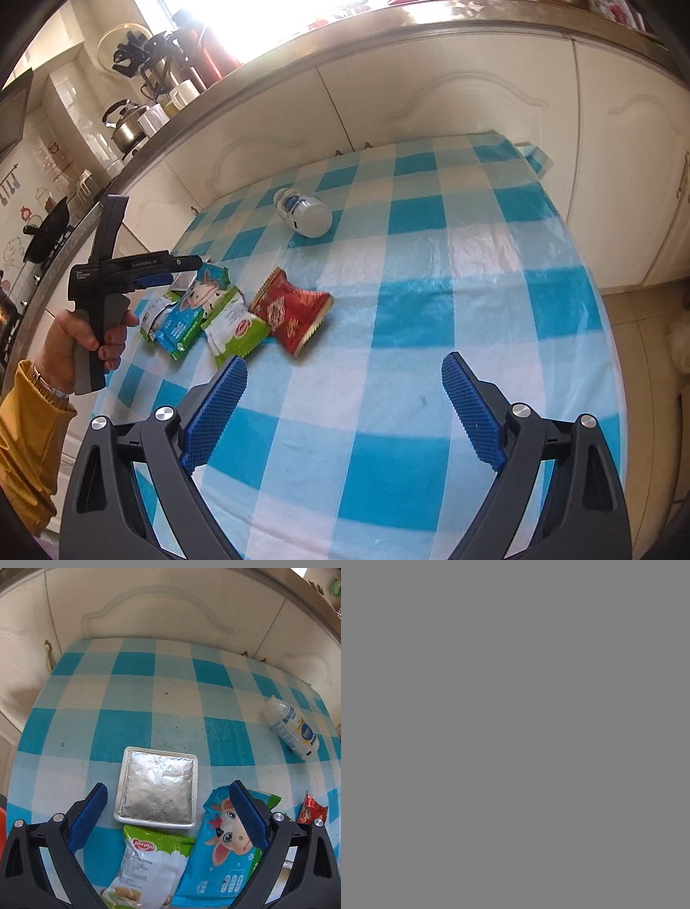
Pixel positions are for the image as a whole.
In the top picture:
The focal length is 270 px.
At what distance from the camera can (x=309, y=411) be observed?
6.25 inches

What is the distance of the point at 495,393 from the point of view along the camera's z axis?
0.250ft

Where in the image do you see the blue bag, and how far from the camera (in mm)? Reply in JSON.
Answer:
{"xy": [189, 310], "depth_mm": 264}

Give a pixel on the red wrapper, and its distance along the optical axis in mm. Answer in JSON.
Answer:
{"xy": [294, 316], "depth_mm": 196}

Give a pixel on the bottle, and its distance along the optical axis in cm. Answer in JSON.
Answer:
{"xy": [303, 211], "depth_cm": 25.2}

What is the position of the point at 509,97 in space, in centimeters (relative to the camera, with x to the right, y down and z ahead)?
(24.2, -27.3, 26.7)

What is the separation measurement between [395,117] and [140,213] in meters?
0.760

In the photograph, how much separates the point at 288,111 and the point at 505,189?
1.131 ft

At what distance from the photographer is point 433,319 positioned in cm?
17.1

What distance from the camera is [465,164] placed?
0.279 metres

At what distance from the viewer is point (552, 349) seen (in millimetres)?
123

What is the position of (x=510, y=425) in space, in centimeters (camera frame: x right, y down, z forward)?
(5.1, 4.4, 6.1)

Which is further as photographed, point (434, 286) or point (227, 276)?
point (227, 276)

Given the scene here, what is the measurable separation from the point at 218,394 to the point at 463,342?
5.48 inches

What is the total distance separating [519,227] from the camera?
190mm

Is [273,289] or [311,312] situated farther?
[273,289]

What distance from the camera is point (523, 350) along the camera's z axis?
0.132 meters

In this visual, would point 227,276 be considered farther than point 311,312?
Yes

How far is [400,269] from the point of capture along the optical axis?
0.691ft

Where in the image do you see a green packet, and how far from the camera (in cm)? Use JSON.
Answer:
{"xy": [236, 331], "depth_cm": 20.4}

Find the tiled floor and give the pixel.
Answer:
(647,345)

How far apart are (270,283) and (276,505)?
0.599 ft
